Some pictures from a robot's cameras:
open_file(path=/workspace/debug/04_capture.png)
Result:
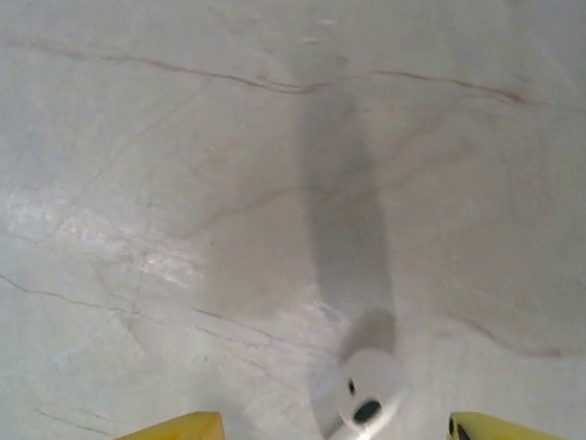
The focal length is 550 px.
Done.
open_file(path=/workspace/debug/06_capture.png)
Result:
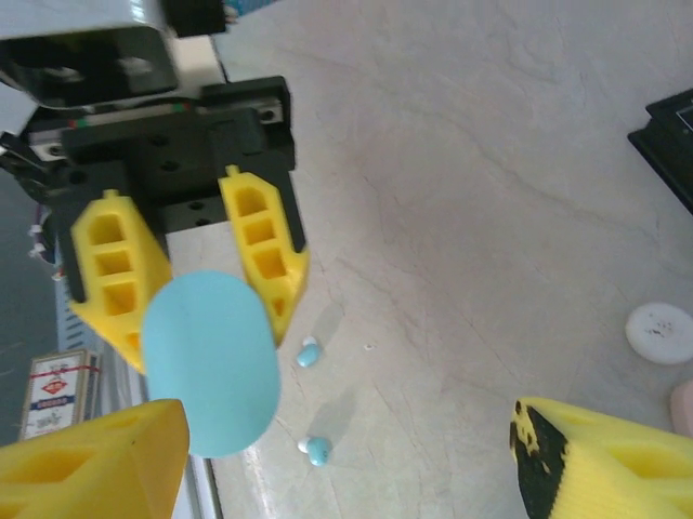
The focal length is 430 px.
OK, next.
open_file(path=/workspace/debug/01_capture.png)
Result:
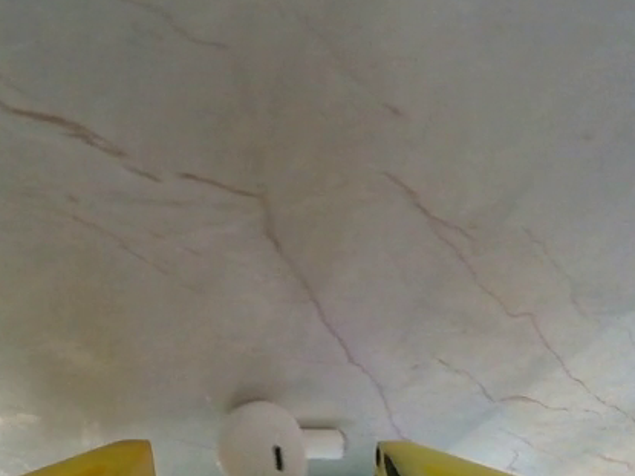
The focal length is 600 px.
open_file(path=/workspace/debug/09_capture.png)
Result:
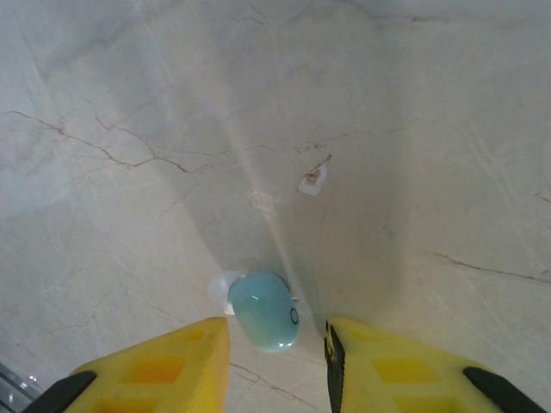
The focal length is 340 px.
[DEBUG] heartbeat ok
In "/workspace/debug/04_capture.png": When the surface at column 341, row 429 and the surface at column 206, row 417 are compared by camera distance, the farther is the surface at column 341, row 429.
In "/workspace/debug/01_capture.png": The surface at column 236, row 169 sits 6.3 centimeters from the camera.
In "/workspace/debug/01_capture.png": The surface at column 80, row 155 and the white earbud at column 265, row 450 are 5.4 centimeters apart.
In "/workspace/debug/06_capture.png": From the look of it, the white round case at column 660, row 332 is 32.6 centimeters from the camera.
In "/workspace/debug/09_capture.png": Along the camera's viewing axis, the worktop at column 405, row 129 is 6.9 centimeters out.
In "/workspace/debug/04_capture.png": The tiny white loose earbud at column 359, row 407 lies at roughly 11.3 centimeters from the camera.
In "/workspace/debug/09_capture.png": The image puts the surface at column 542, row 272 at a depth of 6.7 centimeters.
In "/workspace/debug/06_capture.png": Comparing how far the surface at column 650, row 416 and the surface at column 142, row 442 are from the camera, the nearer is the surface at column 142, row 442.
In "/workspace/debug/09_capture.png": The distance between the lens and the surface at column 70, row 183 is 11.9 centimeters.
